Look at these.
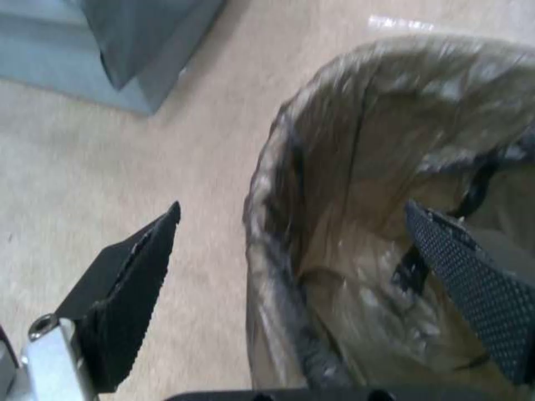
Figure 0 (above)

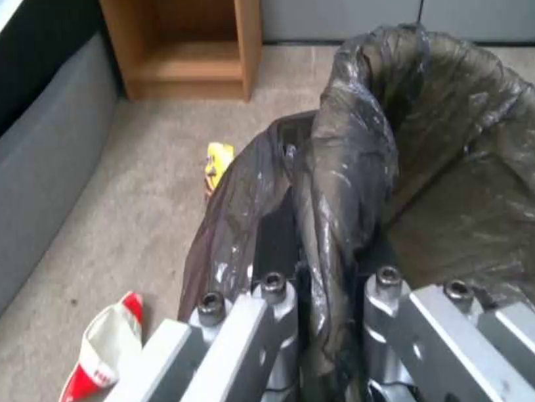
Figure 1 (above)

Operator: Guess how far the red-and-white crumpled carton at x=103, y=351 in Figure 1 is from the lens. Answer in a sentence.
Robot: Seen from the camera, the red-and-white crumpled carton at x=103, y=351 in Figure 1 lies at a depth of 49.2 centimetres.
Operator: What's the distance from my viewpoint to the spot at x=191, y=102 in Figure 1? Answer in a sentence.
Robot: In camera coordinates, the spot at x=191, y=102 in Figure 1 has a depth of 97.7 centimetres.
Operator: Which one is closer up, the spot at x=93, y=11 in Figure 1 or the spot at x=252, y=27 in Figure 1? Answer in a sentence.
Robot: Of the spot at x=252, y=27 in Figure 1 and the spot at x=93, y=11 in Figure 1, the one nearer the lens is the spot at x=93, y=11 in Figure 1.
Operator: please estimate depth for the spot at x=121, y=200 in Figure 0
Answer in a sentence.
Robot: The camera is separated from the spot at x=121, y=200 in Figure 0 by 49.1 centimetres.
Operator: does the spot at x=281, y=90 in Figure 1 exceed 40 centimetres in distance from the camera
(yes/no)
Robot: yes
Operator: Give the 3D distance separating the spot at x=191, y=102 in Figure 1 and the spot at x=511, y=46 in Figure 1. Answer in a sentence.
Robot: distance from the spot at x=191, y=102 in Figure 1 to the spot at x=511, y=46 in Figure 1 is roughly 110.1 centimetres
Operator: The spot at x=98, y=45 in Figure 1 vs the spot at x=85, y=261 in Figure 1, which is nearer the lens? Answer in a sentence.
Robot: Of the spot at x=98, y=45 in Figure 1 and the spot at x=85, y=261 in Figure 1, the shallower in depth is the spot at x=85, y=261 in Figure 1.
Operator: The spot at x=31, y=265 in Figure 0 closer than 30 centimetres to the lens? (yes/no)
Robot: no
